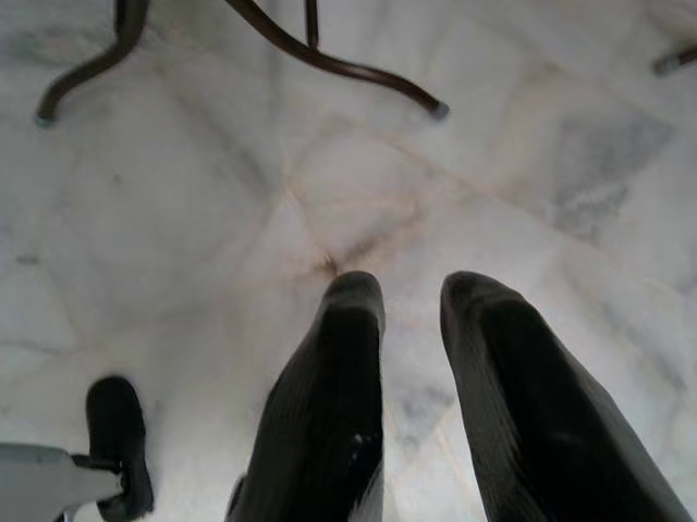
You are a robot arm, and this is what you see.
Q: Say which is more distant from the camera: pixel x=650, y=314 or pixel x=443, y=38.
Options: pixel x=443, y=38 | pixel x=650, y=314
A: pixel x=443, y=38
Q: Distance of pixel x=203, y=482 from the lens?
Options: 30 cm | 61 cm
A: 61 cm
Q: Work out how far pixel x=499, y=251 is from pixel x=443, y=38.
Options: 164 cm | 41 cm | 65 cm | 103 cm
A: 41 cm
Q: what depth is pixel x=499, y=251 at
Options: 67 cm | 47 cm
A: 67 cm
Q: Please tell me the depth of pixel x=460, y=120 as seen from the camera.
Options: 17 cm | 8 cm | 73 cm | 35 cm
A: 73 cm
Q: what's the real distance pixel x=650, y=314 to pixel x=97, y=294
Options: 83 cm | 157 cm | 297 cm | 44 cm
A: 83 cm
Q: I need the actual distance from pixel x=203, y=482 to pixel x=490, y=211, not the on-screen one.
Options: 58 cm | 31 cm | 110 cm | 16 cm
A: 58 cm
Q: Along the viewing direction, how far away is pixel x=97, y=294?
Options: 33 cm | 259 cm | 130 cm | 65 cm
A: 65 cm
